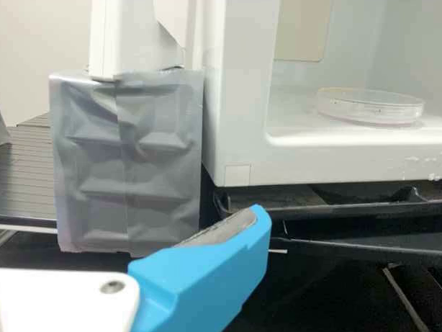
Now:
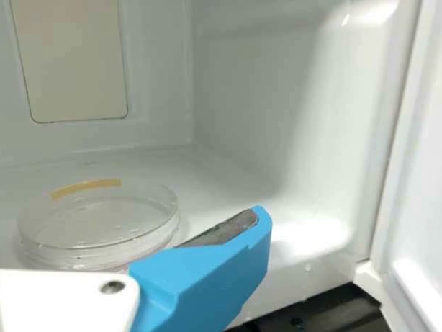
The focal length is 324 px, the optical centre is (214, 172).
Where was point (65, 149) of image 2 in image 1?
[275, 79]
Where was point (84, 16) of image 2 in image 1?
out of view
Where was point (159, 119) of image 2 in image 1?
[346, 63]
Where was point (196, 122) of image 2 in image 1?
[375, 69]
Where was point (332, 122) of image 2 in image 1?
out of view
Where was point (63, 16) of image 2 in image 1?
out of view
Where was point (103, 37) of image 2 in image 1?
out of view
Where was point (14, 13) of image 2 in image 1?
out of view
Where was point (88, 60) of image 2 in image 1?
[308, 10]
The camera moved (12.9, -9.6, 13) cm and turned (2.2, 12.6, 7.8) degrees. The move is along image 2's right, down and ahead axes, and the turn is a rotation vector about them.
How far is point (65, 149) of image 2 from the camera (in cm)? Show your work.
Match in image 1: (275, 79)
Lens distortion: small
Without the rotation = (275, 79) rotated by (-2.2, -12.6, -7.8) degrees = (191, 91)
Parallax in x = 191 − 65 = 126 px
Pixels from centre = 191 − 214 = -23 px
Depth = (focal length × move right − pixels from centre × move ahead) ÷ parallax = (324 × 12.9 − (-23) × 13) ÷ 126 = (4179.6 − (-299)) ÷ 126 = 4478.6 ÷ 126 = 35.5 cm
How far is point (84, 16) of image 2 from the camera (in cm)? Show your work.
Match in image 1: out of view, so can't triangulate
Depth by eye ≈ 32.5 cm
